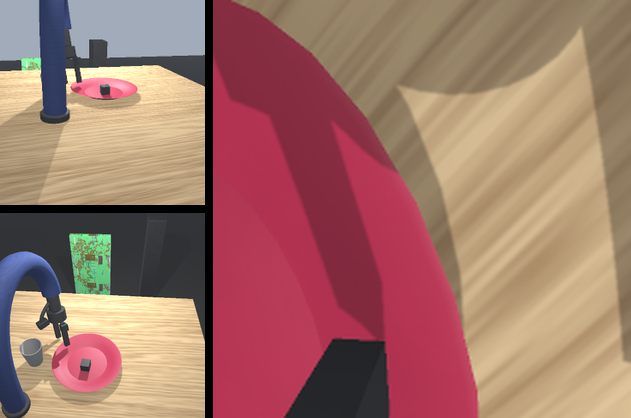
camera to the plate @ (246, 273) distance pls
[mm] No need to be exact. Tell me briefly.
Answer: Estimated at 159 mm.
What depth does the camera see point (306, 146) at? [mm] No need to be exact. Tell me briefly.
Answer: About 130 mm.
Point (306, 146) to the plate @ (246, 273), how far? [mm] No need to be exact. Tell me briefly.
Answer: Around 55 mm, point to point.
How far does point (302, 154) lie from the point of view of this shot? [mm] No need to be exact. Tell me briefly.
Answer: Maybe 133 mm.
